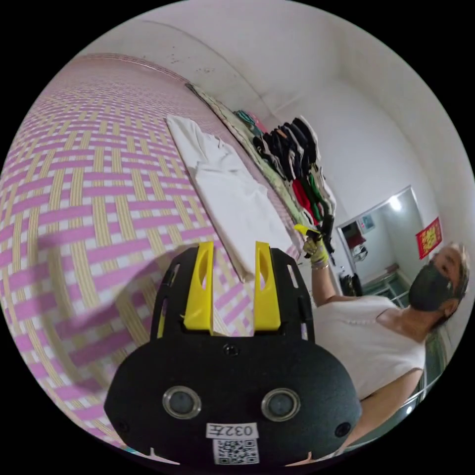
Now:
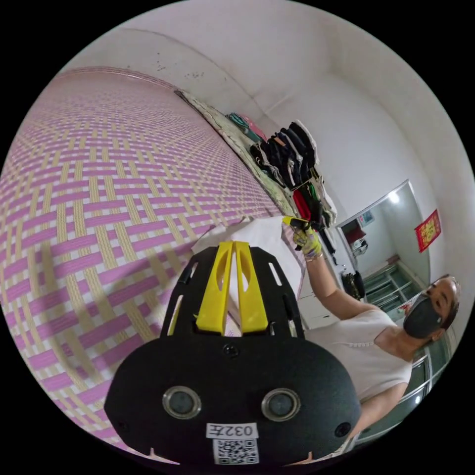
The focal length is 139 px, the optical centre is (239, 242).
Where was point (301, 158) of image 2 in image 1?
[302, 150]
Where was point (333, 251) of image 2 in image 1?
[332, 251]
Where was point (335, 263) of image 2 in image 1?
[333, 264]
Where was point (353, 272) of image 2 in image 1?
[351, 274]
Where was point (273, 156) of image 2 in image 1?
[275, 146]
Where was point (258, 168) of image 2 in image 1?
[259, 156]
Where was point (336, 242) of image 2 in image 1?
[336, 243]
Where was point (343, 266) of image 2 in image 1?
[342, 268]
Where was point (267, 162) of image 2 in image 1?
[268, 151]
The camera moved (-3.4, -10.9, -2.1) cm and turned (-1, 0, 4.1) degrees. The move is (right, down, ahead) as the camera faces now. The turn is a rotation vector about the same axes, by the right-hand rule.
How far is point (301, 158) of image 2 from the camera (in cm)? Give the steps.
Same point in image 1: (302, 150)
Lens distortion: too large to triangulate
Estimated depth ~ 79.4 cm
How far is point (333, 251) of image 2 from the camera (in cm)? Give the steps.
Same point in image 1: (332, 251)
Lens distortion: too large to triangulate
Estimated depth ~ 148.0 cm
